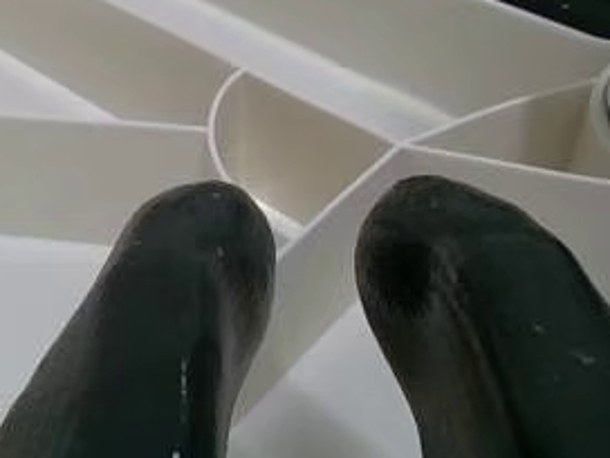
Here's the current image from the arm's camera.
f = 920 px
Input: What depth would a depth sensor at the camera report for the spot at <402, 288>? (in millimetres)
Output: 89 mm.
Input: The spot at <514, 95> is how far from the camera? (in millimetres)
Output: 211 mm.
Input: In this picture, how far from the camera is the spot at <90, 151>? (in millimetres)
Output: 177 mm.
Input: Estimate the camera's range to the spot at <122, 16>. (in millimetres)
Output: 207 mm.
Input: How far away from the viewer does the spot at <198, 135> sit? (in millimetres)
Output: 177 mm.
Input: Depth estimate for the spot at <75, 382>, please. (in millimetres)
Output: 64 mm.
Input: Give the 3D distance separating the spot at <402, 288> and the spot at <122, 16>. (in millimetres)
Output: 140 mm.
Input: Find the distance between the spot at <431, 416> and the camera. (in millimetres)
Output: 82 mm.
